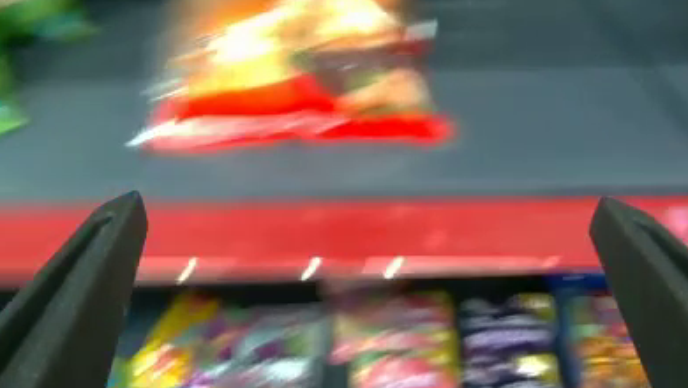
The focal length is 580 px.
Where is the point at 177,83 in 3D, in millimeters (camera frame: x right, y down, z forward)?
(-102, -67, 361)

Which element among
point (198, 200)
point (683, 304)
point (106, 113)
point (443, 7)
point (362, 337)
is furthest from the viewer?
point (362, 337)

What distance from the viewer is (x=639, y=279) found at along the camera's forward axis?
0.11 m

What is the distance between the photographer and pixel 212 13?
1.183 feet

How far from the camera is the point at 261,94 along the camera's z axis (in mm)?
348

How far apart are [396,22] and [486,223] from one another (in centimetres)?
12.8

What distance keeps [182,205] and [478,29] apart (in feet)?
0.95

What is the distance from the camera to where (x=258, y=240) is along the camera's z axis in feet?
1.03

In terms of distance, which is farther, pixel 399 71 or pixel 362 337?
pixel 362 337

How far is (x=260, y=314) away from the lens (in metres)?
0.74

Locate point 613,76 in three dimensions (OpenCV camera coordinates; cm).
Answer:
(18.6, -8.0, 41.2)

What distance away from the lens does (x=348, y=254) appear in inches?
12.45

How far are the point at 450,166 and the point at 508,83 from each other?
0.367 feet

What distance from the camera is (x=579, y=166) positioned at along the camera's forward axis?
0.33 metres

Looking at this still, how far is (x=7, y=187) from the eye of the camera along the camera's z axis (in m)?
0.33

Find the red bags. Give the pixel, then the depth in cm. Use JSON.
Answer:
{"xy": [295, 46], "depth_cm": 34.2}

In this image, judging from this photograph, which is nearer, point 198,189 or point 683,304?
point 683,304

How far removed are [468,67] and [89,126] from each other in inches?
10.35
